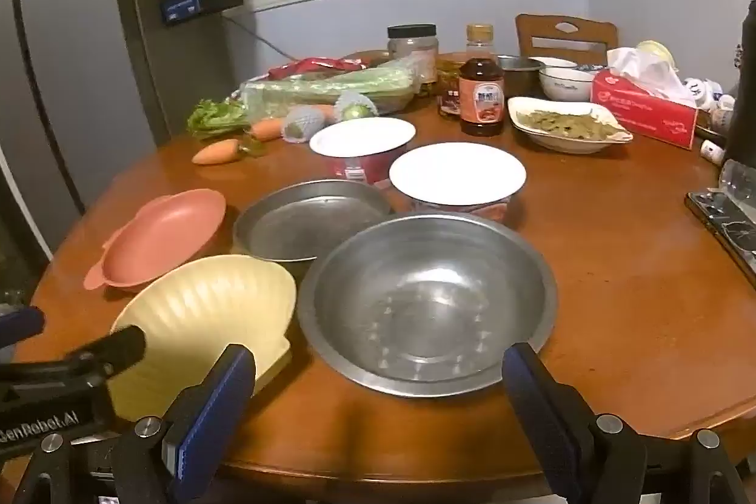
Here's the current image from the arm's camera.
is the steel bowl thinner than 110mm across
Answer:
Nope
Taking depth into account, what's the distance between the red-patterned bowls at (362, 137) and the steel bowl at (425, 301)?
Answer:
217mm
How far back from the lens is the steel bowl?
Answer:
252mm
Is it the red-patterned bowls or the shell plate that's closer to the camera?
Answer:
The shell plate
